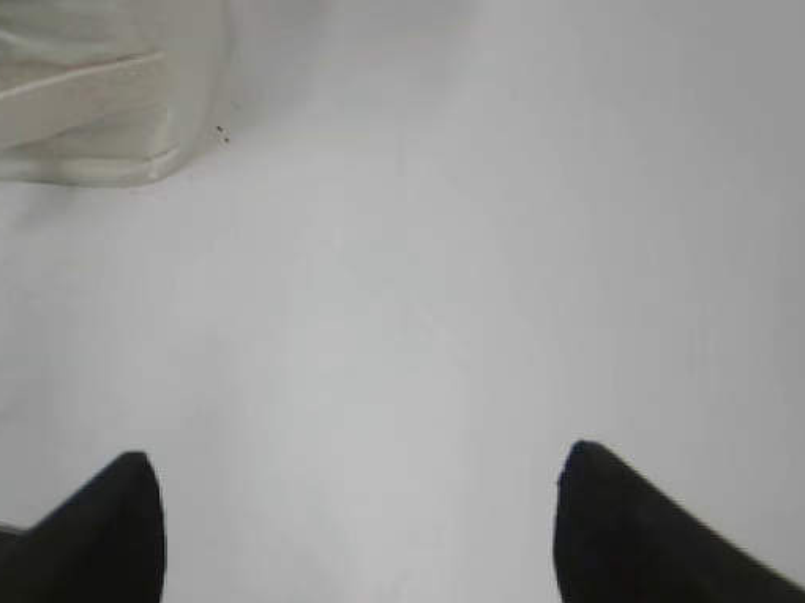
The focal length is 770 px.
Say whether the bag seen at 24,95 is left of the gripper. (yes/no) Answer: Yes
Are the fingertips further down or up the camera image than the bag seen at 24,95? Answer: Down
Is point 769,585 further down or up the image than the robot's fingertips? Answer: Down
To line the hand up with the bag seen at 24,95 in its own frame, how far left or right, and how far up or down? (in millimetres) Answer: left 134 and up 36
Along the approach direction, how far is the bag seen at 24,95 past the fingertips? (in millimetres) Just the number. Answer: 236
